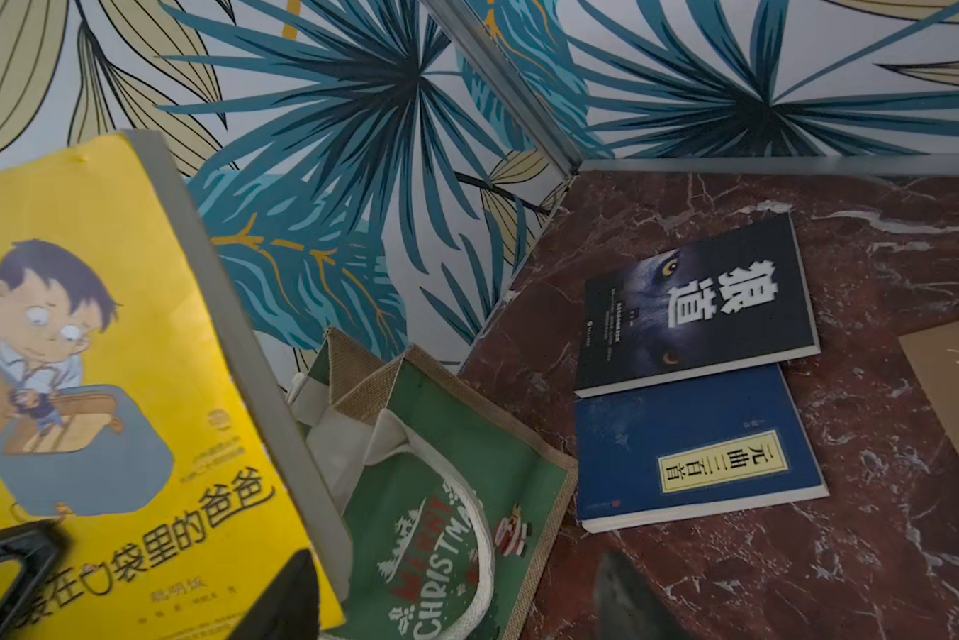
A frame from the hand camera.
[request] To close the gap between the yellow book seen at <22, 345> and the white handle by moving only the white handle, which way should the arm slide it in the image, left or right?
[reply] Left
[request] Looking from the camera, where would a wedge on the navy book seen at <693, 448> stop it from drifting sideways into the yellow book seen at <22, 345>, left or right?
[reply] Left
[request] Sweeping the white handle away from the navy book seen at <693, 448> means moving it which way in the image, left or right?
[reply] Left
[request] With y measured upward from the image's bottom edge, which of the yellow book seen at <22, 345> or the navy book seen at <693, 448> comes first when sorting by y descending?
[reply] The yellow book
[request] With +z pointing forward from the camera, does the yellow book seen at <22, 345> have the lesser z coordinate compared with the white handle?
[reply] Yes
[request] If the navy book seen at <693, 448> is ranked as less distant from the camera than the yellow book seen at <22, 345>, is that ranking correct or wrong?
[reply] Wrong
